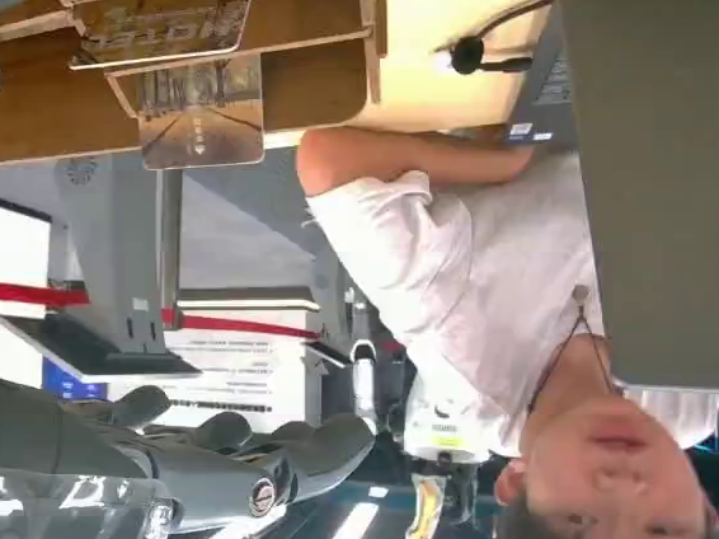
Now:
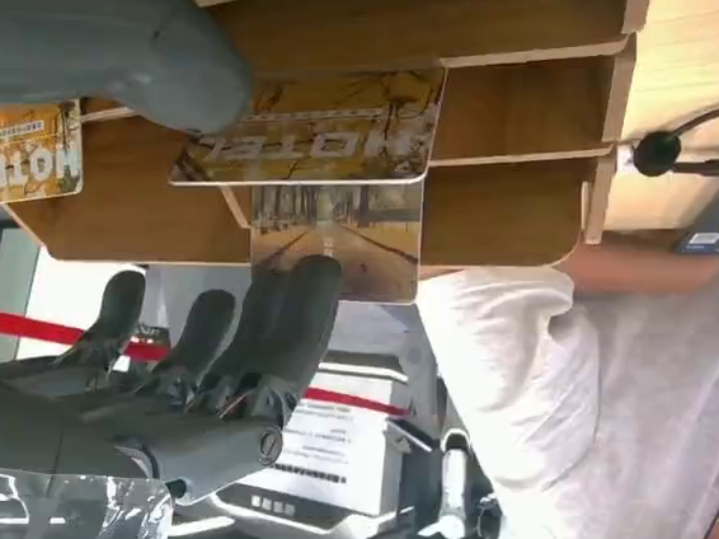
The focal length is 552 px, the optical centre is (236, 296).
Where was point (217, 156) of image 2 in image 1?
[103, 47]
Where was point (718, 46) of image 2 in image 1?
out of view
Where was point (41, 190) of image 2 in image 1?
out of view
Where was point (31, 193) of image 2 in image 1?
out of view
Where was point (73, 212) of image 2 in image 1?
out of view
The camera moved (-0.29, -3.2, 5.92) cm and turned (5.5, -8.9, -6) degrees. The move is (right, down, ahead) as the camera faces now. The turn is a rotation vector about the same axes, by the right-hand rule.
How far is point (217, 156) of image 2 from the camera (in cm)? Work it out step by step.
Same point in image 1: (103, 47)
Lens distortion: small
Corrected for the turn = (103, 47) rotated by (-5.5, 8.9, 6) degrees = (217, 105)
Shift in y = 105 - 156 = -51 px
Pixels from centre = 105 - 296 = -191 px
Depth = (focal length × move down - pixels from centre × move ahead) / shift = (552 × (-3.2) - (-191) × 5.92) / (-51) = (-1766.4 - (-1130.72)) / (-51) = -635.68 / (-51) = 12.5 cm
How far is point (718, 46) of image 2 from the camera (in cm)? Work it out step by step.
Same point in image 1: out of view, so can't triangulate
Depth by eye ≈ 24.0 cm
